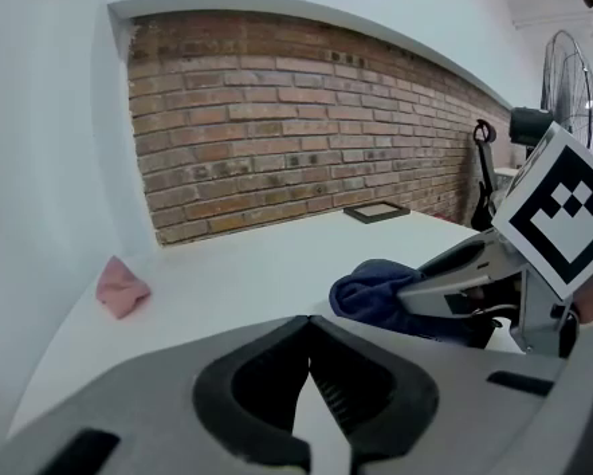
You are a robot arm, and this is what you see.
**How far is the cloth near column 379, row 285 from me, looking through this camera?
(A) 19.3 cm
(B) 5.6 cm
(C) 35.7 cm
(D) 10.4 cm**
(A)

**What's the camera depth reading for the spot at pixel column 344, row 63?
(A) 62.2 cm
(B) 33.4 cm**
(A)

**What is the depth value of the spot at pixel column 224, row 165?
(A) 113.2 cm
(B) 60.5 cm**
(B)

